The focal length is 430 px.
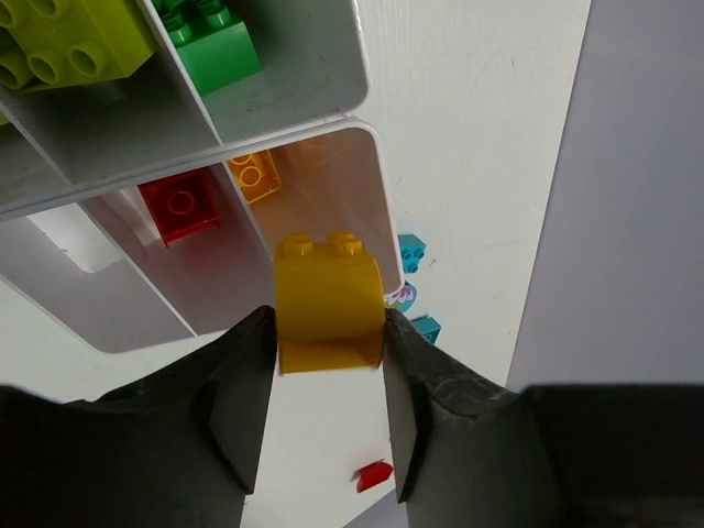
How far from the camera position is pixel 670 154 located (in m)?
0.357

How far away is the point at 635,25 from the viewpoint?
33.4cm

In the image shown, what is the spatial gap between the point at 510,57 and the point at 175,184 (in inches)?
11.03

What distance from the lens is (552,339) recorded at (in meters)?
0.633

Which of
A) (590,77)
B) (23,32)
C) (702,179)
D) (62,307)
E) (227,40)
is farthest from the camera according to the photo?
(590,77)

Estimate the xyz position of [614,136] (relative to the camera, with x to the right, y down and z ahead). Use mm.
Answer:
(249, -121, 393)

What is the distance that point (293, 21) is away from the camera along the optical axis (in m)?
0.152

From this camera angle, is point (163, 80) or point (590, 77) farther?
point (590, 77)

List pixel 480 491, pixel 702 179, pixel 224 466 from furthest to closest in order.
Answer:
1. pixel 702 179
2. pixel 224 466
3. pixel 480 491

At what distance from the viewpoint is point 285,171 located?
26.7 centimetres

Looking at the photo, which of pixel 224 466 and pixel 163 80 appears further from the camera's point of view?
pixel 163 80

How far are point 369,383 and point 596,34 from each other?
0.425 metres

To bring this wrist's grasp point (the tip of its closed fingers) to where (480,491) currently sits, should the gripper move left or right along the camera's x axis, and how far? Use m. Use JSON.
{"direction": "right", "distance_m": 0.024}

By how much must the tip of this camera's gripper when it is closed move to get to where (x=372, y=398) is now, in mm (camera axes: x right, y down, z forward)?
(43, 155, 417)

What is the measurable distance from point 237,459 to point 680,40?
1.323ft

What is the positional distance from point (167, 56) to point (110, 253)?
0.170 metres

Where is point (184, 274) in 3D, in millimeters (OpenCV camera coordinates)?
(-90, 4, 243)

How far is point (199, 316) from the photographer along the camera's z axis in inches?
8.76

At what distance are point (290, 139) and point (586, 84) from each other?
368 millimetres

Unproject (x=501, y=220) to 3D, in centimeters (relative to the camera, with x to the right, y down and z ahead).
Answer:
(17.3, -5.2, 47.5)

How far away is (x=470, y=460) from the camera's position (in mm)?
58

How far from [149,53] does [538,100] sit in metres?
0.359

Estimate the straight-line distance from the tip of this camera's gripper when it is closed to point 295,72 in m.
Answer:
0.092

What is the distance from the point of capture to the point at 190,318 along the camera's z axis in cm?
21.7

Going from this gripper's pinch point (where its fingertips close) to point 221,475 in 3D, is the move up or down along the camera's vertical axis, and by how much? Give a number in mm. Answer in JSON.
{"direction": "down", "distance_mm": 30}

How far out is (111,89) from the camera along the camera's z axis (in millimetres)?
192
